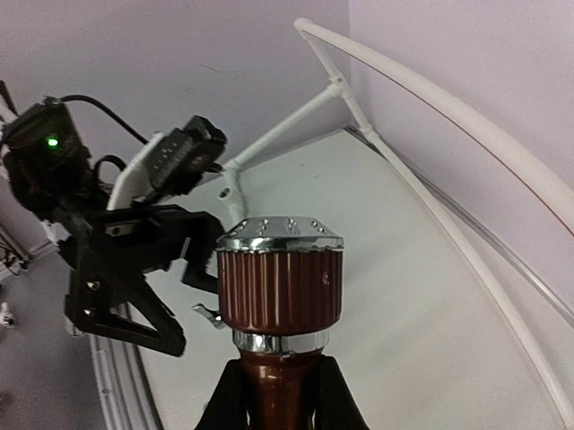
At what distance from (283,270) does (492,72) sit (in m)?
0.580

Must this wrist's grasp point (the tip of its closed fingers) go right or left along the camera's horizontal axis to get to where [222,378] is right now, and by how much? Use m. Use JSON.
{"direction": "left", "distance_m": 0.019}

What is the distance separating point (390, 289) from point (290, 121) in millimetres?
470

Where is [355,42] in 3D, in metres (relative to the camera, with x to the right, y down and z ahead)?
(0.112, -0.258, 0.403)

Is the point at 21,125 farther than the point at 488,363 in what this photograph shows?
No

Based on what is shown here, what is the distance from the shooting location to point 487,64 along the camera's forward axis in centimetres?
42.3

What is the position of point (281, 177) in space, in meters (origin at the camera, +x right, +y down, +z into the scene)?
(0.002, -0.095, 0.773)

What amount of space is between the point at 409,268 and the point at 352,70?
57.9cm

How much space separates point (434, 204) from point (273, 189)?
0.378 meters

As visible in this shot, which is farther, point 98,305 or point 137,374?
point 137,374

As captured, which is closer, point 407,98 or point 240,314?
point 240,314

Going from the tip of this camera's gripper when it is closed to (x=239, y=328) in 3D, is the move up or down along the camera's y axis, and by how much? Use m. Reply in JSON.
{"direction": "up", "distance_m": 0.020}

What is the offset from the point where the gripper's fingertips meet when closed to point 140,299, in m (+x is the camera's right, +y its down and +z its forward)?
(-0.077, -0.006, 0.055)

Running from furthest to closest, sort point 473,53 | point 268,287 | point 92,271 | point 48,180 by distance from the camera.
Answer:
point 473,53
point 48,180
point 92,271
point 268,287

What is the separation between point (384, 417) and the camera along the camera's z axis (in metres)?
0.370

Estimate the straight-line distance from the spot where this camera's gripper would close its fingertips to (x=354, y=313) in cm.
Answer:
43.9

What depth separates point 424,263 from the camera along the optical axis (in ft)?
1.787

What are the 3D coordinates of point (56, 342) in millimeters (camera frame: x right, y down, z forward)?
(-471, 267, 493)

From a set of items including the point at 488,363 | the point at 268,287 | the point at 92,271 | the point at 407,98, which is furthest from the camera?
the point at 407,98

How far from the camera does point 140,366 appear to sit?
461 millimetres

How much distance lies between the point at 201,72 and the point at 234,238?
0.669 m

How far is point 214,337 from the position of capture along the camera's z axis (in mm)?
497

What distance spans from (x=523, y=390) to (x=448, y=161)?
51.0cm

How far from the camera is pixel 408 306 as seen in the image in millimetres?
490

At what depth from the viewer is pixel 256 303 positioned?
0.077m

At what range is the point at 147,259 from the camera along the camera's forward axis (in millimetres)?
220

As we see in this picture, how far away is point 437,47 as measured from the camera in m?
0.507
